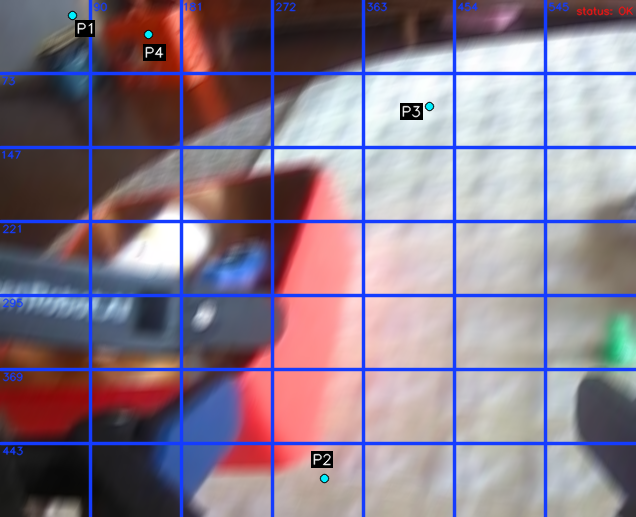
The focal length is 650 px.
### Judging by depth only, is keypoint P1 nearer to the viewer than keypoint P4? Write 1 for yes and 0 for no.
0

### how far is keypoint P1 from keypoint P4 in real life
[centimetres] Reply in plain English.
distance from keypoint P4 to keypoint P1 is roughly 73.2 centimeters

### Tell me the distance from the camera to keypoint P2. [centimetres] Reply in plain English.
Looking through the camera, keypoint P2 is about 28.7 centimeters away.

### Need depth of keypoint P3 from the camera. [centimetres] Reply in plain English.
Judging by eye, keypoint P3 is 55.0 centimeters from the camera.

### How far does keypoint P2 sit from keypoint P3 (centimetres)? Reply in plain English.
The direct distance between keypoint P3 and keypoint P2 works out to 36.3 centimeters.

